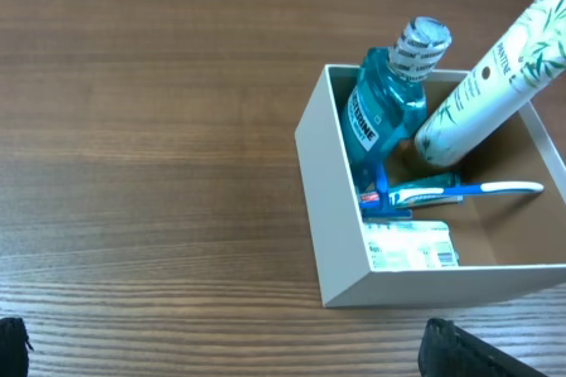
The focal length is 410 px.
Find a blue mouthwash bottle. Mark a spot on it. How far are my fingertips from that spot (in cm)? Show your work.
Where the fingertips would meet: at (222, 339), depth ≈ 9.5 cm
Blue mouthwash bottle: at (383, 115), depth ≈ 31.2 cm
Forward = object depth − fingertip depth = 31.2 − 9.5 = 21.7 cm
Right of the fingertips ≈ 12.1 cm
Down from the fingertips ≈ -9.4 cm
Total distance = √(forward² + right² + down²) = √(21.7² + 12.1² + (-9.4)²) = 26.6 cm
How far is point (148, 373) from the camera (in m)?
0.315
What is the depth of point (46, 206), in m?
0.370
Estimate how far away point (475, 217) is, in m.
0.414
